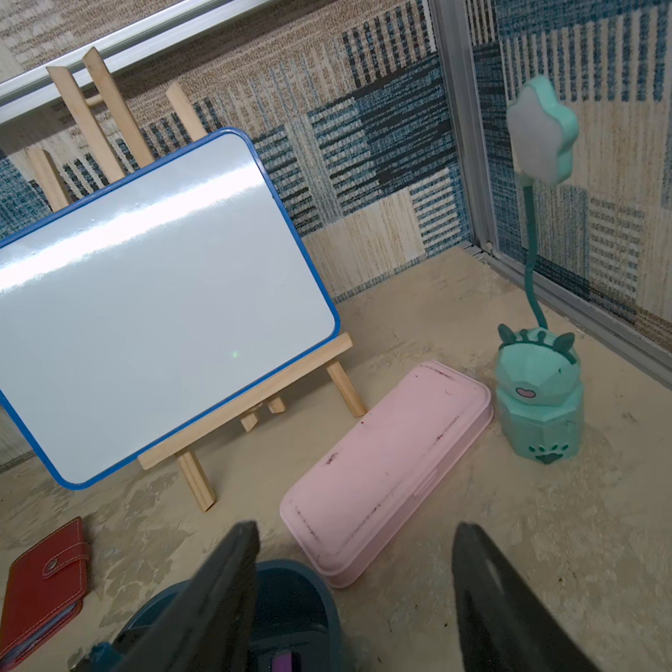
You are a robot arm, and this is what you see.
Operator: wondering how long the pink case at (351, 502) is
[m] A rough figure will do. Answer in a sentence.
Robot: The estimate for the length of the pink case at (351, 502) is 0.20 m.
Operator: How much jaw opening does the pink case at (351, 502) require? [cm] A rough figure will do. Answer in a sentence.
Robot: Measured across, the pink case at (351, 502) comes to 9 cm.
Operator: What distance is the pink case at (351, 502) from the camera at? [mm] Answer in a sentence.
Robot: In camera coordinates, the pink case at (351, 502) has a depth of 306 mm.
